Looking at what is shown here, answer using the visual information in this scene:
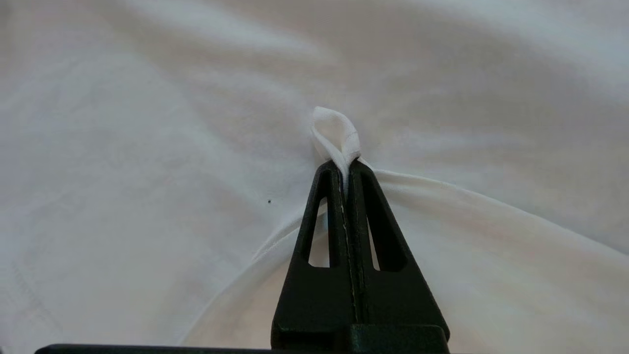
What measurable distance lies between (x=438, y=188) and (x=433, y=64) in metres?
0.047

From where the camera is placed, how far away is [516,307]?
130mm

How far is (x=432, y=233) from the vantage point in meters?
0.127

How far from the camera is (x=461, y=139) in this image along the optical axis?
0.399 ft

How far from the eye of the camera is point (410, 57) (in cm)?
12.2

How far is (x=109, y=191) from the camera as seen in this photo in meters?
0.135

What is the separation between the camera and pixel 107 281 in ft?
0.450

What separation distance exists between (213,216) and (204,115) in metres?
0.042

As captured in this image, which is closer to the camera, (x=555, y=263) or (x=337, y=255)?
(x=337, y=255)

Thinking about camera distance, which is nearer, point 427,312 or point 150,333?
point 427,312

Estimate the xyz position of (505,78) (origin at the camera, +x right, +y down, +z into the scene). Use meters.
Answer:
(0.071, -0.038, 0.117)

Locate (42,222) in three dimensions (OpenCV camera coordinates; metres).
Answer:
(-0.117, 0.018, 0.136)

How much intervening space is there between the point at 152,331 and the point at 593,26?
0.695ft

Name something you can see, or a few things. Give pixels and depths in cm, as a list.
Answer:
- white shirt (147, 148): 13.5 cm

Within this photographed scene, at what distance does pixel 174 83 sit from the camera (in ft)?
0.436

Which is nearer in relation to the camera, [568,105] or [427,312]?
[427,312]

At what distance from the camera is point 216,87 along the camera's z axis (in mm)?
131

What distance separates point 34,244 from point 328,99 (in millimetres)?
140
